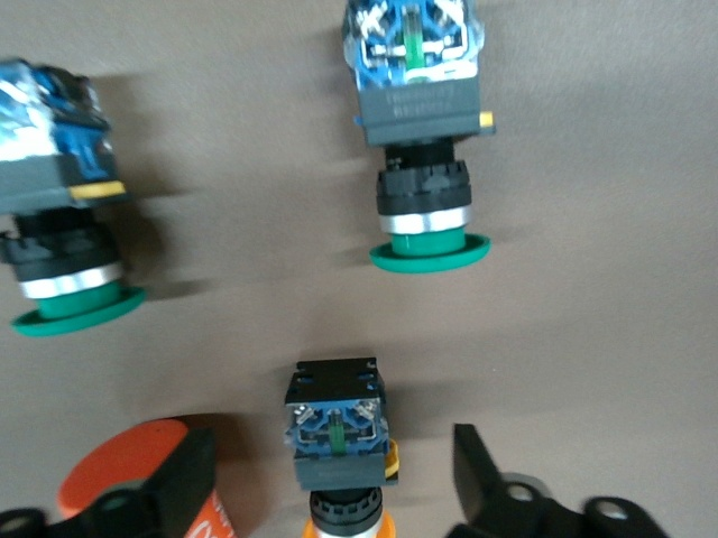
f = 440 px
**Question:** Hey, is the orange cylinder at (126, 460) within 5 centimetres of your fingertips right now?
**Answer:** no

